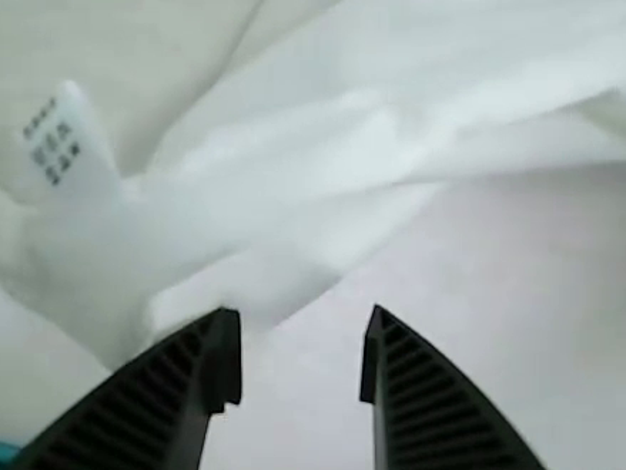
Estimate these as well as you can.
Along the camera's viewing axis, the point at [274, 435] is nineteen centimetres out.
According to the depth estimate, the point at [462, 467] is nine centimetres from the camera.
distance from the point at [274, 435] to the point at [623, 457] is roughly thirteen centimetres
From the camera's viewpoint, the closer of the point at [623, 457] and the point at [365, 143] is the point at [365, 143].
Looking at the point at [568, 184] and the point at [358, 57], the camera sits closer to the point at [358, 57].
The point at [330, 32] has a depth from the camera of thirteen centimetres.
